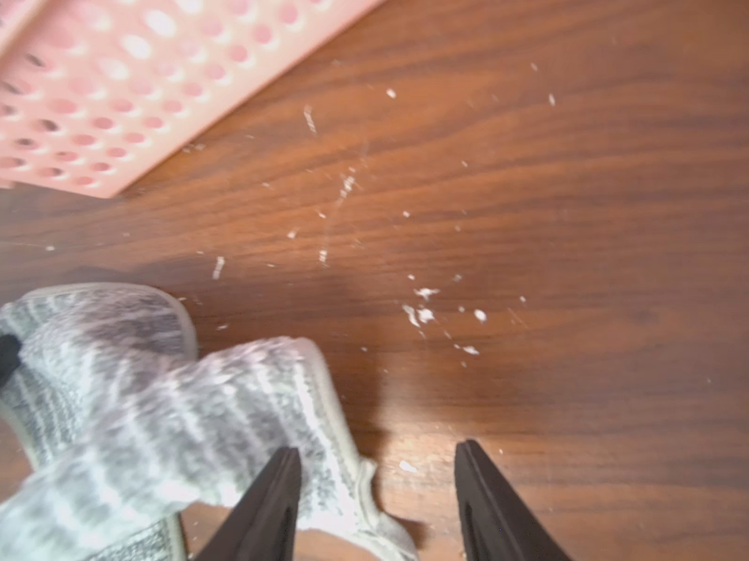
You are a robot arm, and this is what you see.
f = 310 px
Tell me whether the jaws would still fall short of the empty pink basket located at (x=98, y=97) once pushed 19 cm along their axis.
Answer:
No
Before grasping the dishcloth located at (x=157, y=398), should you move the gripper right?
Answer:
No
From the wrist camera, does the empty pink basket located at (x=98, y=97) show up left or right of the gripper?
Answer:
Hmm, left.
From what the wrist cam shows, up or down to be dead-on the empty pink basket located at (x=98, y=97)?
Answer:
Up, as the camera sees it.
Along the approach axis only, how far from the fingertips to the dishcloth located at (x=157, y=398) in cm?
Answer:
Roughly 3.3 cm ahead of the tips.
